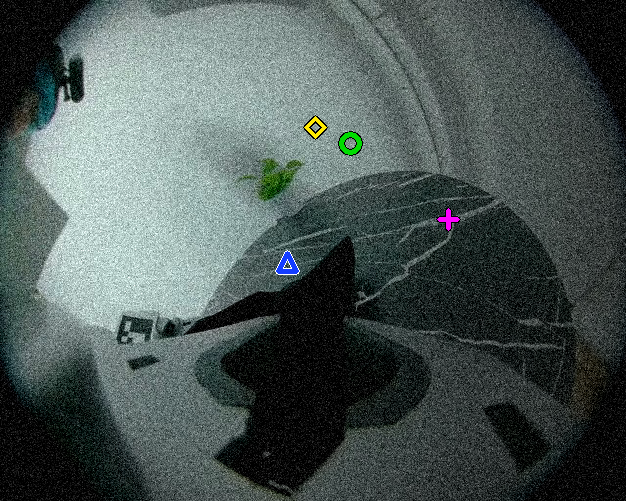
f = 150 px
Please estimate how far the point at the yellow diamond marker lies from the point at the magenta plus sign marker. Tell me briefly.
Around 590 mm.
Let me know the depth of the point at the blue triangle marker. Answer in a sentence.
It's roughly 330 mm from the lens.
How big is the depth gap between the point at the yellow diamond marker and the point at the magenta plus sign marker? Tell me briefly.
Looks like 343 mm.
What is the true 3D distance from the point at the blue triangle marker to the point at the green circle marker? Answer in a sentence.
They're about 588 mm apart.
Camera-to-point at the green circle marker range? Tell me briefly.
Somewhere near 556 mm.
